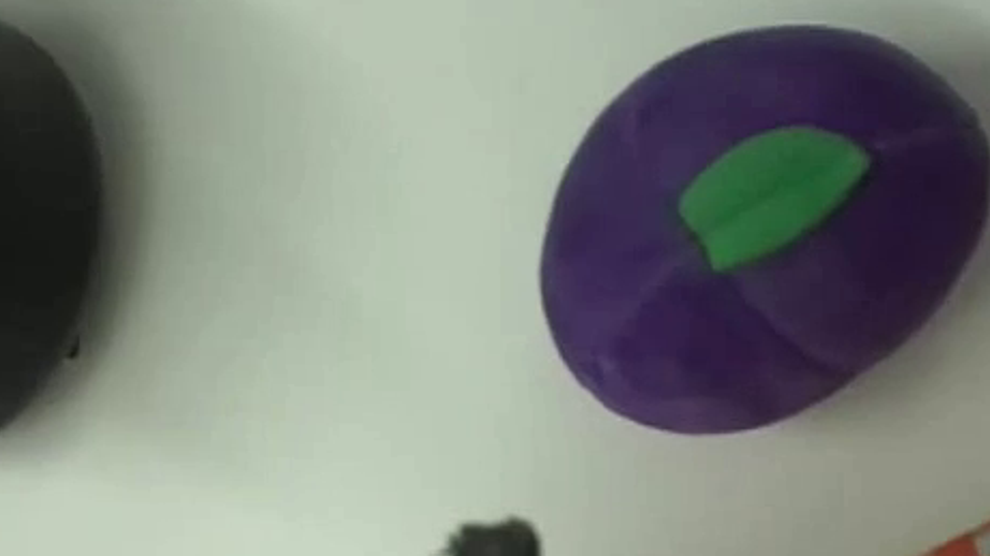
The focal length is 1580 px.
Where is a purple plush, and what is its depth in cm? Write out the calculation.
Pixel: (769, 228)
Endpoints: (590, 390), (918, 62)
Size in pixels = √((918 - 590)² + (390 - 62)²) = 464 px
Actual size ≈ 7.9 cm
Distance = focal length × actual size / size in pixels = 1580 × 7.9 / 464 = 26.9 cm
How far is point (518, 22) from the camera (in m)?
0.34
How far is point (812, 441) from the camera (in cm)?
31.2
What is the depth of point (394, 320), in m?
0.34
